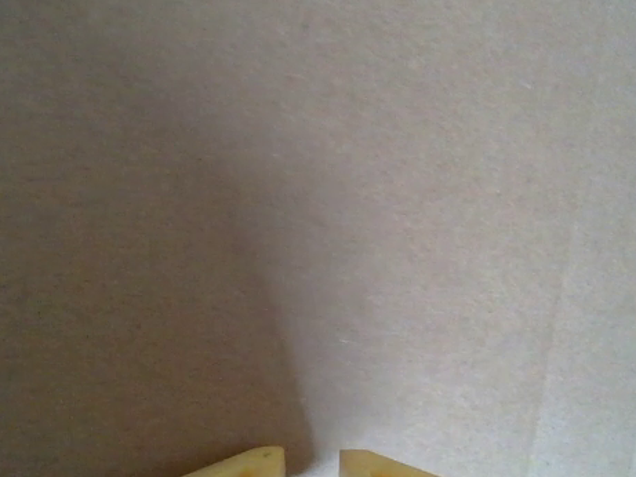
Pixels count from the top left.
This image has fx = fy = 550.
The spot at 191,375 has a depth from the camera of 87 millimetres.
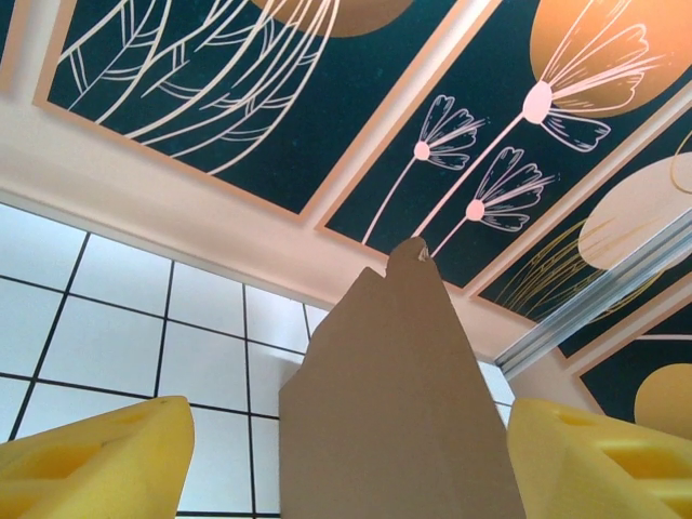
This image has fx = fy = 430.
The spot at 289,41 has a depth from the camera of 444 millimetres.
